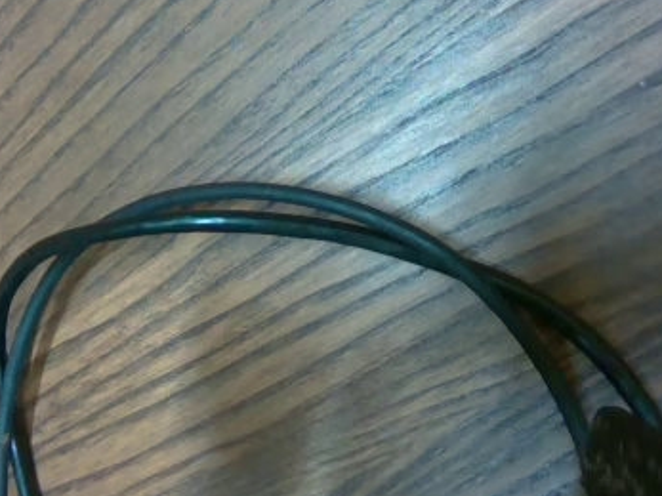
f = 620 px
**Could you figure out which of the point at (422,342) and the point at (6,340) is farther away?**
In terms of distance to the camera, between the point at (422,342) and the point at (6,340) the larger belongs to the point at (6,340).

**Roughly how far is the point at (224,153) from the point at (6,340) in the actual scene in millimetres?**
The distance of the point at (224,153) from the point at (6,340) is about 88 millimeters.

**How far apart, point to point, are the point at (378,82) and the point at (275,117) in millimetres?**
The point at (378,82) and the point at (275,117) sit about 26 millimeters from each other.

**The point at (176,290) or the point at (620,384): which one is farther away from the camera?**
Looking at the point at (176,290) and the point at (620,384), the one further back is the point at (176,290).

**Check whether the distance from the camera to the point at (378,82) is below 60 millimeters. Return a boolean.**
False

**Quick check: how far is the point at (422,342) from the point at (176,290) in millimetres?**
Between the point at (422,342) and the point at (176,290), the distance is 64 millimeters.

